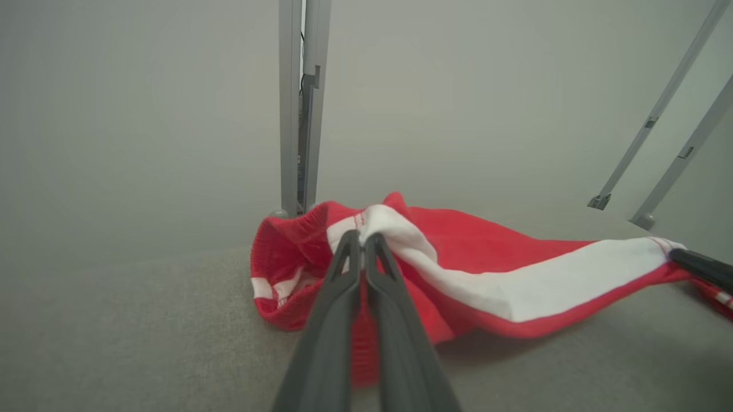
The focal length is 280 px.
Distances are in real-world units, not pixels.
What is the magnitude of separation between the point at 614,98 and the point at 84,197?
1182mm

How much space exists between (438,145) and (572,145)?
1.469 ft

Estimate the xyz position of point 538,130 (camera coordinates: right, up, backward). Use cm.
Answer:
(43.1, 22.0, -69.5)

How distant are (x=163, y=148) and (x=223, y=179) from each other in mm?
99

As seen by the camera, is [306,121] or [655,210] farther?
[655,210]

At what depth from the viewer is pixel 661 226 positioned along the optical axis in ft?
2.680

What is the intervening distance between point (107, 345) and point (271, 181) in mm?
386

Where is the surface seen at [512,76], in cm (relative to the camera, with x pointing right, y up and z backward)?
(30.8, 29.8, -58.4)

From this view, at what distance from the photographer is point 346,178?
591 mm

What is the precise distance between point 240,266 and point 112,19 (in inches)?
14.14

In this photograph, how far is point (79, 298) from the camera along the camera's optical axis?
202 millimetres

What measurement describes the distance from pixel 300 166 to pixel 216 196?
16.0 centimetres

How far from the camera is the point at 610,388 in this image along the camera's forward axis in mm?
184

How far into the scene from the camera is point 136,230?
48.2 cm

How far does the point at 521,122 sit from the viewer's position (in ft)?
2.175

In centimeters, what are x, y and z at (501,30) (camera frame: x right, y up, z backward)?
(25.5, 35.5, -51.9)

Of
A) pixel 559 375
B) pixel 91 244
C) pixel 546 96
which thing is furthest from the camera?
pixel 546 96

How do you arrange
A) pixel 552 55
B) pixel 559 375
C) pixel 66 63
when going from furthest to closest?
1. pixel 552 55
2. pixel 66 63
3. pixel 559 375

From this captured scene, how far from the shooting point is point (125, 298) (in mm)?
207

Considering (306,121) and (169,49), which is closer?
(169,49)

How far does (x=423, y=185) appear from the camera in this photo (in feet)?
2.207

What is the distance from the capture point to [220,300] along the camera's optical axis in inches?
8.51

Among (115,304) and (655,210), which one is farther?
(655,210)
